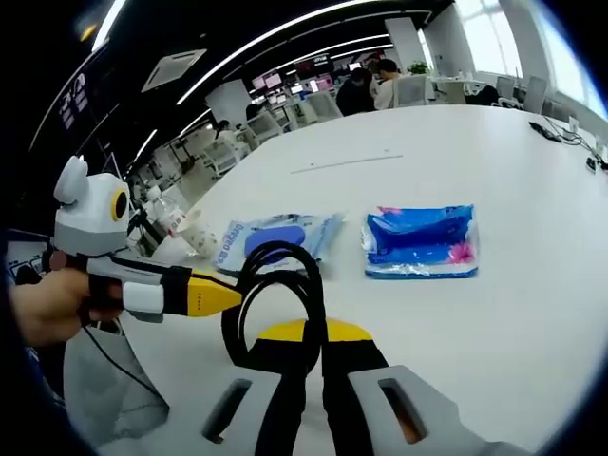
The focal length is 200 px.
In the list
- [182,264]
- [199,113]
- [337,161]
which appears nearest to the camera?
[182,264]

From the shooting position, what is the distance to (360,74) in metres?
1.57

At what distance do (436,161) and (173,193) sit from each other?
86.38 inches

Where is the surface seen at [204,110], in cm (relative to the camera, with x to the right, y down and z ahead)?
(-308.2, -345.9, 433.1)

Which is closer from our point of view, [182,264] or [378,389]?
[378,389]

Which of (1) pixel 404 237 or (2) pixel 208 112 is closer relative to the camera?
(1) pixel 404 237

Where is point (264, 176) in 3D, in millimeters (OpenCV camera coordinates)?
(-151, -175, 601)

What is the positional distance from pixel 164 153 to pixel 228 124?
3.16 meters

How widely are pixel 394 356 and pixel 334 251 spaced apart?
154 mm

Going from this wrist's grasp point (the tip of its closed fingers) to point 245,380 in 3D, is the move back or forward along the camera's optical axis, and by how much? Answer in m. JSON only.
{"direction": "back", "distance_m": 0.076}

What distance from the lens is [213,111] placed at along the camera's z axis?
14.647ft

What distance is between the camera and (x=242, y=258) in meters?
0.31

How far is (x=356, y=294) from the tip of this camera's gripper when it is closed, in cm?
8.4

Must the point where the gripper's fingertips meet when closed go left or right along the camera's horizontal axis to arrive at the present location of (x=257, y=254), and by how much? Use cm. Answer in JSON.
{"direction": "left", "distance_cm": 6.0}

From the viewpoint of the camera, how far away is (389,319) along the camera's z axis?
0.17 meters

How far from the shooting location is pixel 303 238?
0.947 feet

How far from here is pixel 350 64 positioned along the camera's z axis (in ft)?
13.50

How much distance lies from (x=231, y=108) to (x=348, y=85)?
461.6cm

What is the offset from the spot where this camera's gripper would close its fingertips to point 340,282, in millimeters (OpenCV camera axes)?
(20, 3, 95)

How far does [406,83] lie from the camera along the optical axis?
1351 mm

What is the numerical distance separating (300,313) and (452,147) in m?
0.46

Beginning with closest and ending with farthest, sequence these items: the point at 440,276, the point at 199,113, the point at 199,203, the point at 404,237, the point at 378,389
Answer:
the point at 378,389 < the point at 440,276 < the point at 404,237 < the point at 199,203 < the point at 199,113

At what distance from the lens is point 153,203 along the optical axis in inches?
12.54

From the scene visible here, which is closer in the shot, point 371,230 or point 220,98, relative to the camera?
point 371,230

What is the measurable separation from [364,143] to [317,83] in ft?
10.07

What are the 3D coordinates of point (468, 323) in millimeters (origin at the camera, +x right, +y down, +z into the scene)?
(143, 84, 128)

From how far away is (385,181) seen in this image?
340mm
